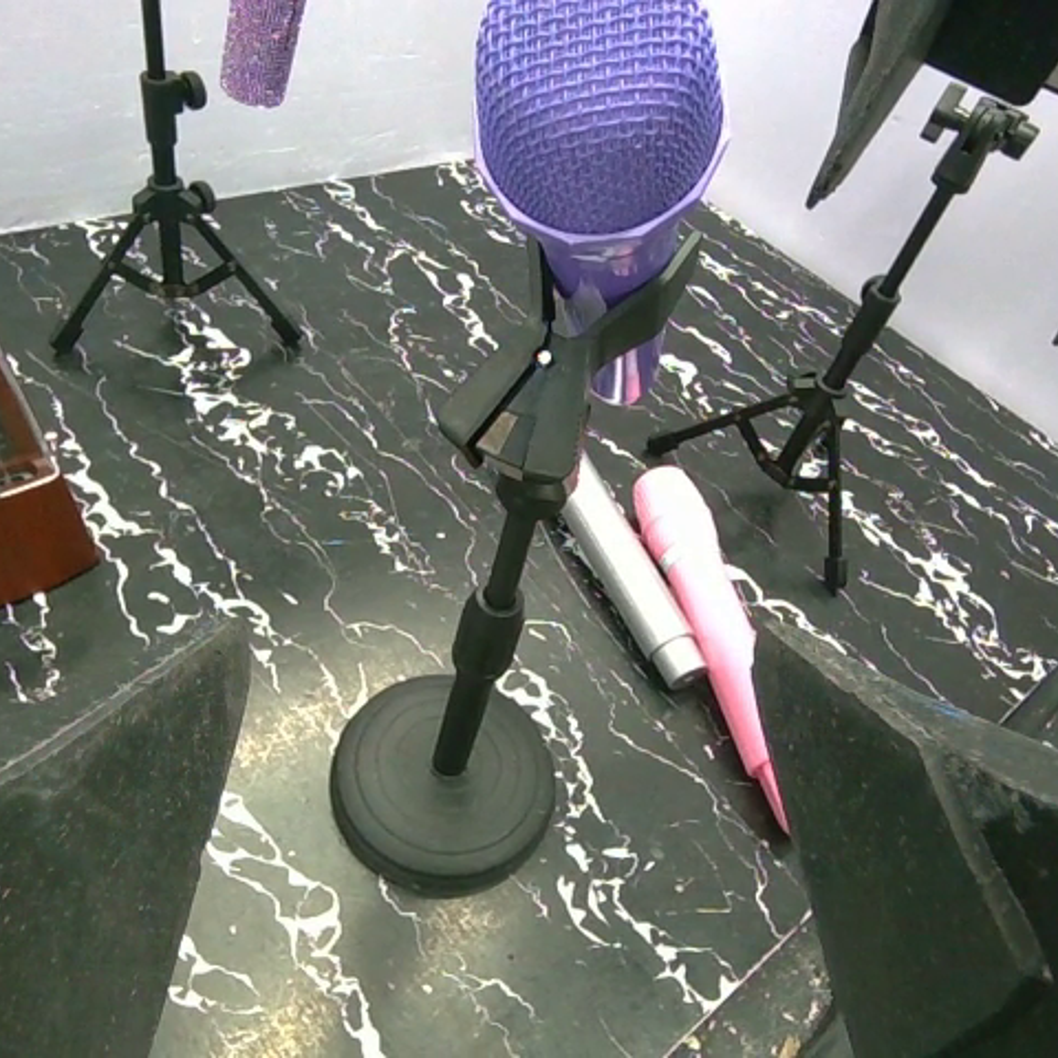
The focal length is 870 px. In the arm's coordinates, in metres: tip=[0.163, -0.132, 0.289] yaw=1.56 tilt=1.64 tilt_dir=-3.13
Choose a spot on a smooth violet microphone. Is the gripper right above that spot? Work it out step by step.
Smooth violet microphone: pixel (598, 115)
Spot straight below the gripper: (361, 1045)
Gap right in the image ≈ 0.002 m
Gap up in the image ≈ 0.057 m
Image right, in the arm's axes = (cos(yaw), sin(yaw)) = (cos(1.56), sin(1.56)) = (0.011, 1.000)
Image up, in the arm's axes = (-sin(yaw), cos(yaw)) = (-1.000, 0.011)
Move = gap right · image right + gap up · image up = 0.002 · (0.011, 1.000) + 0.057 · (-1.000, 0.011) = (-0.057, 0.003) m
Goal = tip + move = (0.163, -0.132) + (-0.057, 0.003) = (0.106, -0.129) m
Distance to move = √((-0.057)² + 0.003²) = 0.057 m
Lined up (within 0.02 m)? 0.057 ≥ 0.02, so no
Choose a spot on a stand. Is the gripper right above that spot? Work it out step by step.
Stand: pixel (995, 126)
Spot straight below the gripper: (361, 1045)
Gap right in the image ≈ 0.249 m
Gap up in the image ≈ 0.358 m
Image right, in the arm's axes = (cos(yaw), sin(yaw)) = (cos(1.56), sin(1.56)) = (0.011, 1.000)
Image up, in the arm's axes = (-sin(yaw), cos(yaw)) = (-1.000, 0.011)
Move = gap right · image right + gap up · image up = 0.249 · (0.011, 1.000) + 0.358 · (-1.000, 0.011) = (-0.355, 0.253) m
Goal = tip + move = (0.163, -0.132) + (-0.355, 0.253) = (-0.192, 0.121) m
Distance to move = √((-0.355)² + 0.253²) = 0.436 m
Lined up (within 0.02 m)? 0.436 ≥ 0.02, so no
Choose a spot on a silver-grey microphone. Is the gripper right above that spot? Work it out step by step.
Silver-grey microphone: pixel (611, 549)
Spot straight below the gripper: (361, 1045)
Gap right in the image ≈ 0.114 m
Gap up in the image ≈ 0.262 m
Image right, in the arm's axes = (cos(yaw), sin(yaw)) = (cos(1.56), sin(1.56)) = (0.011, 1.000)
Image up, in the arm's axes = (-sin(yaw), cos(yaw)) = (-1.000, 0.011)
Move = gap right · image right + gap up · image up = 0.114 · (0.011, 1.000) + 0.262 · (-1.000, 0.011) = (-0.261, 0.117) m
Goal = tip + move = (0.163, -0.132) + (-0.261, 0.117) = (-0.098, -0.015) m
Distance to move = √((-0.261)² + 0.117²) = 0.286 m
Lined up (within 0.02 m)? 0.286 ≥ 0.02, so no
